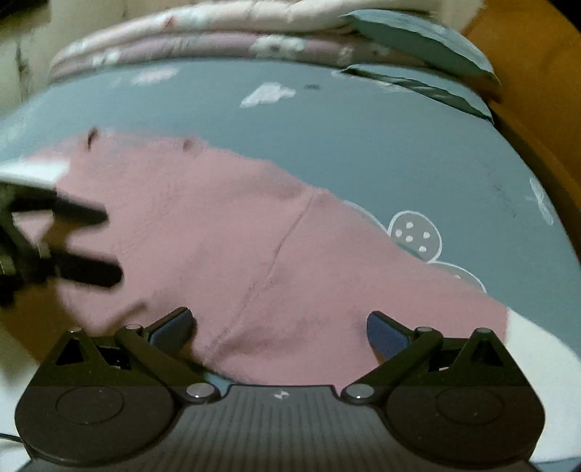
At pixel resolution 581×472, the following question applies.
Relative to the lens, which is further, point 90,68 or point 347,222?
point 90,68

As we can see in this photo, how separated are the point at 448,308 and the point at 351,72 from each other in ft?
2.210

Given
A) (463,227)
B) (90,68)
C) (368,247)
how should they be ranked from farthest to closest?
(90,68), (463,227), (368,247)

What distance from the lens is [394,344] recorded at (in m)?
0.102

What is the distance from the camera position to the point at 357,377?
12.1 centimetres

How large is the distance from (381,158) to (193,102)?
12.03 inches

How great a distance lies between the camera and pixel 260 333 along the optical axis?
0.442 feet

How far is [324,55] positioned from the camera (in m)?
0.613

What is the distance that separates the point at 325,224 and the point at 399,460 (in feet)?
0.546

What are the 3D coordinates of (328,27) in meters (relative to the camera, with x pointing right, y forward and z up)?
(0.130, 0.567, 0.624)

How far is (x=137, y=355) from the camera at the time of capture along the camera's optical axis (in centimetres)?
6.9

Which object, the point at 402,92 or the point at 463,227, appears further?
the point at 402,92

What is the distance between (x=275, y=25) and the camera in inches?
23.11

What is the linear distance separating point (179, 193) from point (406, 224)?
7.57 inches

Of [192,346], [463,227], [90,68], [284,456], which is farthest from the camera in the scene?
[90,68]

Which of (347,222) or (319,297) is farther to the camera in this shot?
(347,222)

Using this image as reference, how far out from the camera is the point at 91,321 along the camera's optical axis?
131 mm

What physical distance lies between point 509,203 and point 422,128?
18.9 cm

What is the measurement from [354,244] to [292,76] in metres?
0.496

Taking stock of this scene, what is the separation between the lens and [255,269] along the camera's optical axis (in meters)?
0.162

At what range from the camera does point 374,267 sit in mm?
171

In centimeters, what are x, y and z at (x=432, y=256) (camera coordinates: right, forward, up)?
(11.9, 19.0, -0.6)

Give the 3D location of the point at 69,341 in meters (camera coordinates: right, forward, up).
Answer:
(-0.073, 0.067, -0.032)
